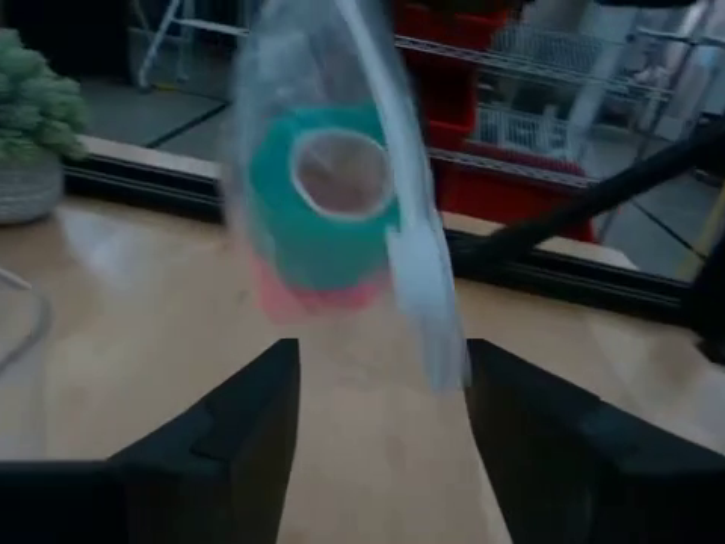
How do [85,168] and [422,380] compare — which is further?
[85,168]

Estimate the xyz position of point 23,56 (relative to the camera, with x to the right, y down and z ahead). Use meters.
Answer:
(-0.255, -0.162, 0.352)

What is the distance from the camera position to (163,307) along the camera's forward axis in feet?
1.14

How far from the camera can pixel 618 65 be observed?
2.00 metres

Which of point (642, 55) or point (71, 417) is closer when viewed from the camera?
point (71, 417)

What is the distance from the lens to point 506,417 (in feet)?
0.28

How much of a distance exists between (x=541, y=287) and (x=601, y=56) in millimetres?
1885

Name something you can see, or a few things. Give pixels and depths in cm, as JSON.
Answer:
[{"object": "teal roll", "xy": [333, 191], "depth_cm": 12.8}]

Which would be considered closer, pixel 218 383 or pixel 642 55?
pixel 218 383

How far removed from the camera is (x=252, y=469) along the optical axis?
67 millimetres

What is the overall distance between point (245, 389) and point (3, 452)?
219 mm

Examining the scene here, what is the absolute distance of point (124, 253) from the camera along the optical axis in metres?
0.40

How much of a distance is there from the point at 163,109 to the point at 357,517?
13.650 feet

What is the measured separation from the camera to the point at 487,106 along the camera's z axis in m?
1.98

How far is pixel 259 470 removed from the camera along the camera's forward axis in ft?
0.23

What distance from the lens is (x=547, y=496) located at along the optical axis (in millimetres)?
73

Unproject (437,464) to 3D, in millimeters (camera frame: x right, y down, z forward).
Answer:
(41, 107, 273)

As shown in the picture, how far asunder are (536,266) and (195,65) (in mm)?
4634
